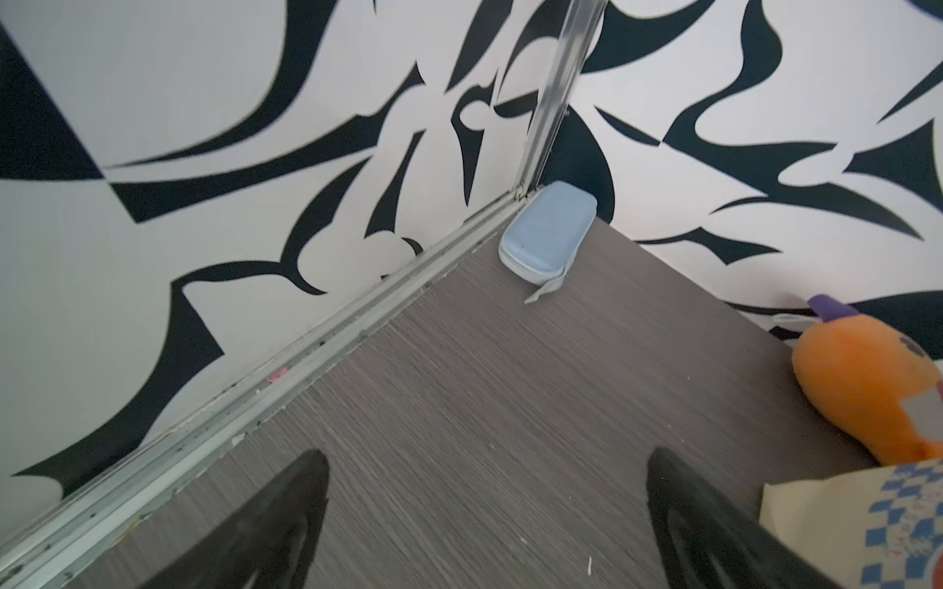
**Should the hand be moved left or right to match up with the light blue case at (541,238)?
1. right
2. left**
1.

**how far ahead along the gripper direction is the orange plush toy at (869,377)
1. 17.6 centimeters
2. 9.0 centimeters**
1.

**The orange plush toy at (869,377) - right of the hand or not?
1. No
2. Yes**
2.

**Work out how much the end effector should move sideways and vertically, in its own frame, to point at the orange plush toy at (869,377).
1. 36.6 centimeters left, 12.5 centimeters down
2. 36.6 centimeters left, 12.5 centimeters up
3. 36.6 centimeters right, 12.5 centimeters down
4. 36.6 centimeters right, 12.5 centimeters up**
3.

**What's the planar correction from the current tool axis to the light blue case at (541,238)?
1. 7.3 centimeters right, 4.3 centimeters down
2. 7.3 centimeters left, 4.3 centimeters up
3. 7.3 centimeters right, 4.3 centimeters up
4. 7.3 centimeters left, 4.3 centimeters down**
1.

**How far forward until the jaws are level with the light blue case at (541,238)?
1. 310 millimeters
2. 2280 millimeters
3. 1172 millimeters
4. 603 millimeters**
1.

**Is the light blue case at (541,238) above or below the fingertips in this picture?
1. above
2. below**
1.

